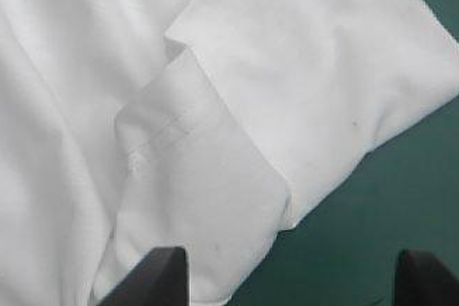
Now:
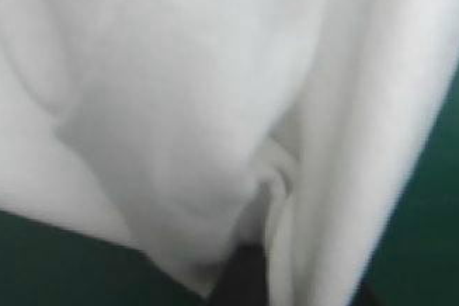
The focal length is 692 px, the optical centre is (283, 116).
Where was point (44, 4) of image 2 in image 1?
[32, 279]
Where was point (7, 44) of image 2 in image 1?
[15, 294]
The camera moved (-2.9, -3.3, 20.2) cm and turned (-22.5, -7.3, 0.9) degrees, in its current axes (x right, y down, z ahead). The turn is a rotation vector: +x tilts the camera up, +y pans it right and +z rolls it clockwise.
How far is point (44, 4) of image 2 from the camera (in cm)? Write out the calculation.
In image 1: (32, 279)
Lens distortion: small
Corrected for the turn = (32, 279) rotated by (22.5, 7.3, -0.9) degrees = (132, 5)
Parallax in x = 132 - 44 = 88 px
Pixels from centre = 132 - 283 = -151 px
Depth = (focal length × move right - pixels from centre × move ahead) / parallax = (692 × (-2.9) - (-151) × 20.2) / 88 = (-2006.8 - (-3050.2)) / 88 = 1043.4 / 88 = 11.9 cm
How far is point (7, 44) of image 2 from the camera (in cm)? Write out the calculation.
In image 1: (15, 294)
Lens distortion: small
Corrected for the turn = (15, 294) rotated by (22.5, 7.3, -0.9) degrees = (118, 19)
Parallax in x = 118 - 7 = 111 px
Pixels from centre = 118 - 283 = -165 px
Depth = (focal length × move right - pixels from centre × move ahead) / parallax = (692 × (-2.9) - (-165) × 20.2) / 111 = (-2006.8 - (-3333)) / 111 = 1326.2 / 111 = 11.9 cm
